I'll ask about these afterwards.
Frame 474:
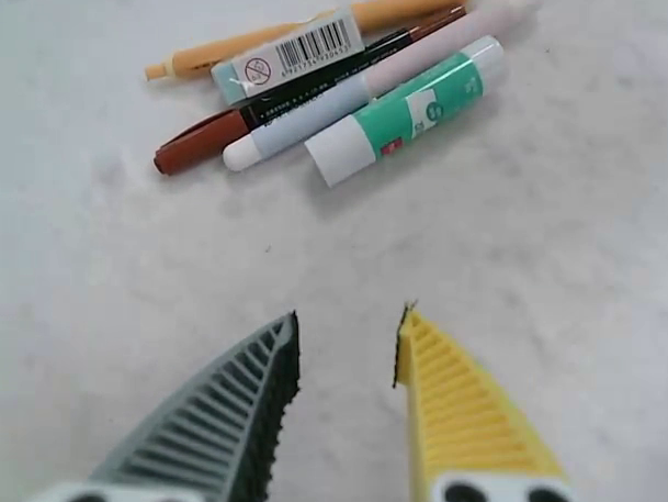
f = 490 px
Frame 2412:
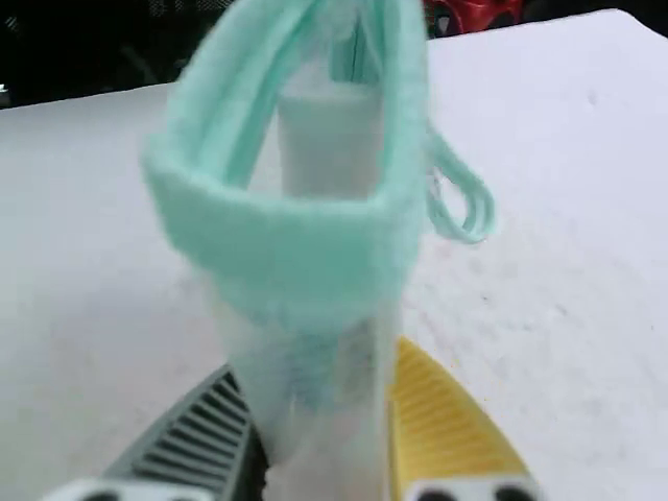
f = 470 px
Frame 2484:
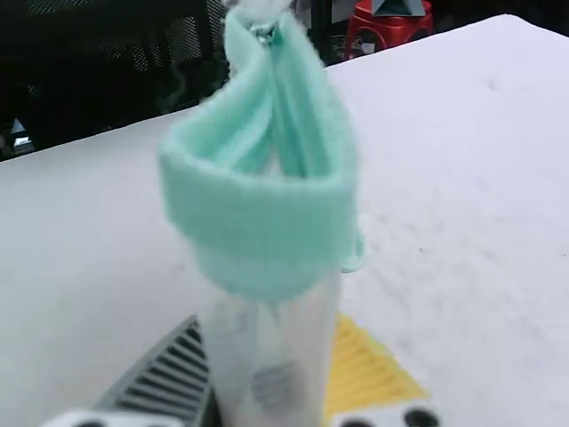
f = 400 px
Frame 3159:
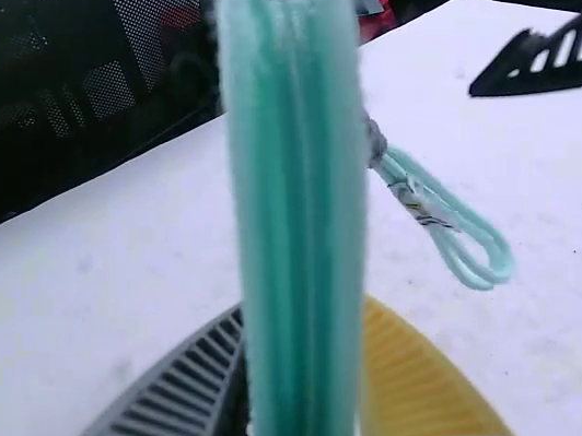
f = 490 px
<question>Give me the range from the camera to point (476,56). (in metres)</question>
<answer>0.553</answer>
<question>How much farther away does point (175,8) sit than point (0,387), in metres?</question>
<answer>0.258</answer>
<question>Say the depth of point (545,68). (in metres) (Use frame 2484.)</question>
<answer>0.536</answer>
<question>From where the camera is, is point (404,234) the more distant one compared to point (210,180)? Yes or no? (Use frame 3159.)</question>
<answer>No.</answer>
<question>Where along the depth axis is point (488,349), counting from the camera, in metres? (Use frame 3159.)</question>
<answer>0.274</answer>
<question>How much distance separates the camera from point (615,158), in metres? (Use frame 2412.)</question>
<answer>0.417</answer>
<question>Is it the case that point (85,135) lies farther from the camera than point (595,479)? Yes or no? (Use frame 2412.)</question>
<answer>Yes.</answer>
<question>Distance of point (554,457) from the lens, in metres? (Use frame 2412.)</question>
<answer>0.242</answer>
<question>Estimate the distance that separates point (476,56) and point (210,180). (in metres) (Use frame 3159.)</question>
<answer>0.335</answer>
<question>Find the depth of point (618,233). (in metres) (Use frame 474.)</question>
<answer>0.185</answer>
